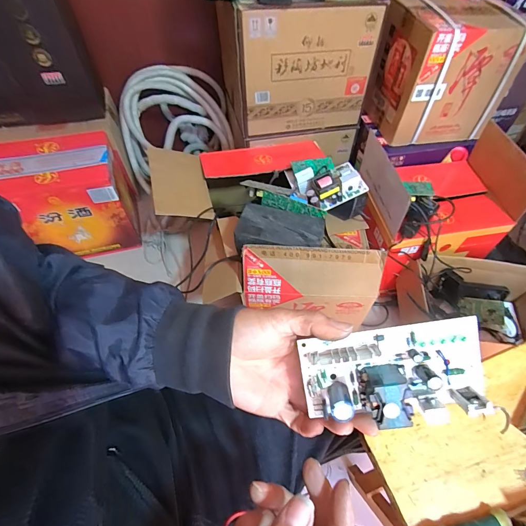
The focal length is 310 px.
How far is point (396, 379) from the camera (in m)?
0.23
